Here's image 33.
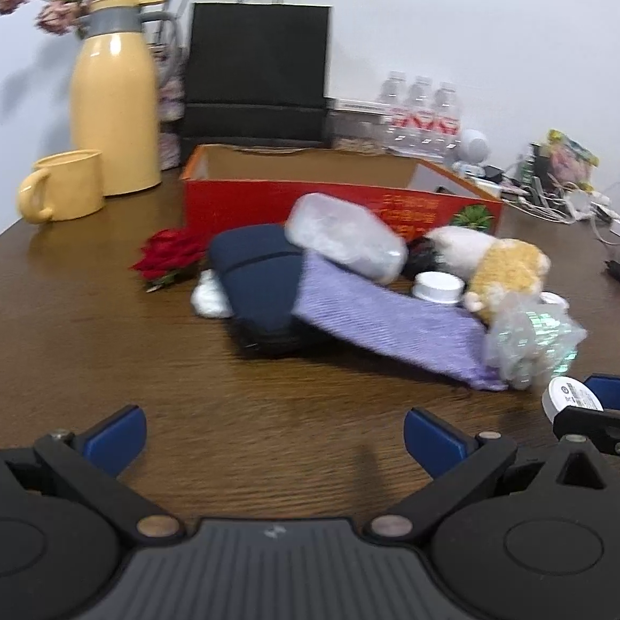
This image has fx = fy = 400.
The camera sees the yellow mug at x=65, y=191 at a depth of 43 cm.
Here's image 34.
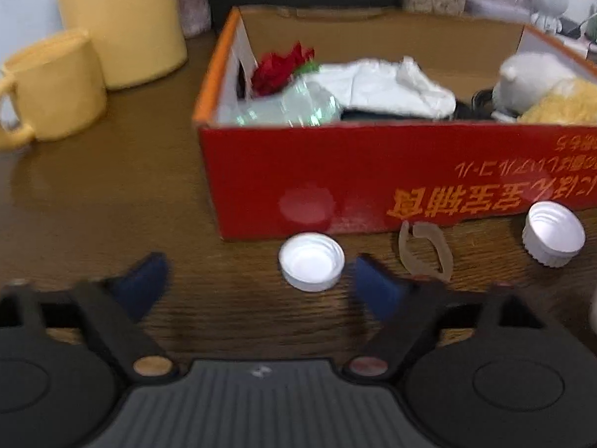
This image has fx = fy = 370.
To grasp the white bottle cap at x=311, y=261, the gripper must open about 3 cm.
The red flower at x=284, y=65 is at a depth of 27 cm.
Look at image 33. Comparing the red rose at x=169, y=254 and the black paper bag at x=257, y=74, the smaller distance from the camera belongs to the red rose.
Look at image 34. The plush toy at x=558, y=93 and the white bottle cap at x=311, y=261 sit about 20 cm from each other.
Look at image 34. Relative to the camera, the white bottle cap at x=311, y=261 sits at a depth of 17 cm.
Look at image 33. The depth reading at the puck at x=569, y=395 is 16 cm.
